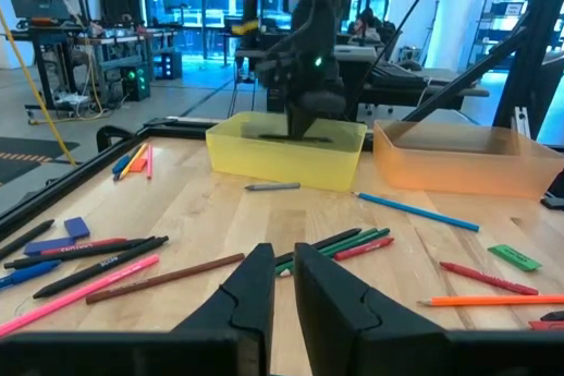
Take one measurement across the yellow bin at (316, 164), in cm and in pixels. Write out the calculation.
True size ≈ 24.6 cm
Opposite edges: (206, 137), (358, 158)
Size in pixels = √((358 - 206)² + (158 - 137)²) = 153 px
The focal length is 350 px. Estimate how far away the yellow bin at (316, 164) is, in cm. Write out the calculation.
Depth = focal length · true size / size in pixels = 350 · 24.6 / 153 = 56.3 cm
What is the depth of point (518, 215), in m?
0.49
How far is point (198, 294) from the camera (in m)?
0.34
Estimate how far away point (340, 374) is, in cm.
6.7
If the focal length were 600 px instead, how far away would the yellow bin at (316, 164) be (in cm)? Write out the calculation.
Depth = focal length · true size / size in pixels = 600 · 24.6 / 153 = 96.5 cm
